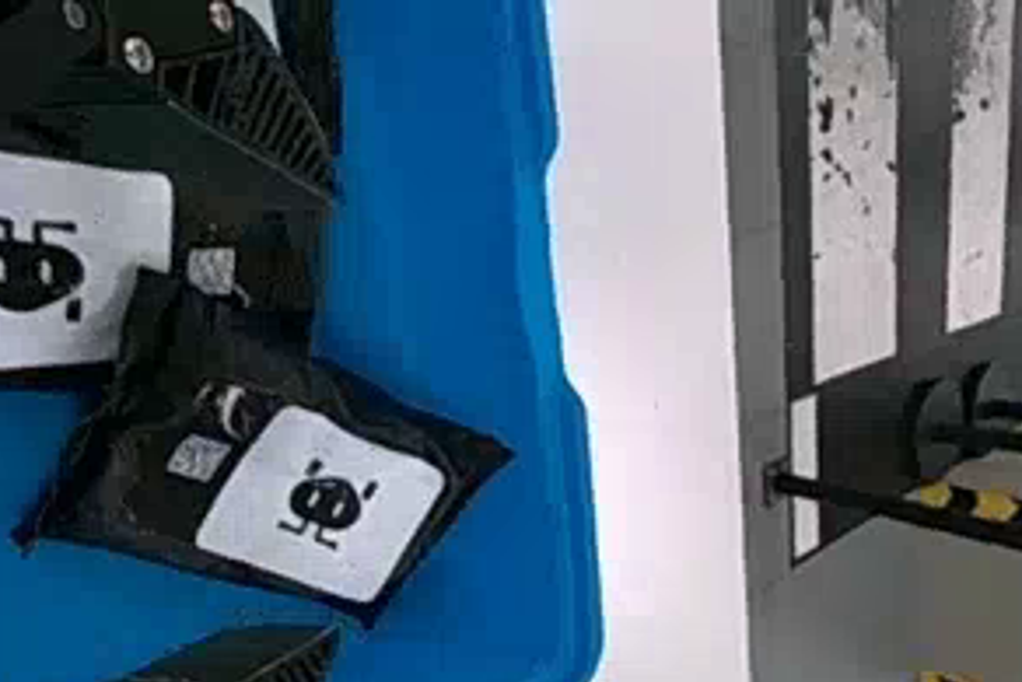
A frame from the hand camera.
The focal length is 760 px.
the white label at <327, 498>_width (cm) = 6.5
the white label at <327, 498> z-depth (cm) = 25.8
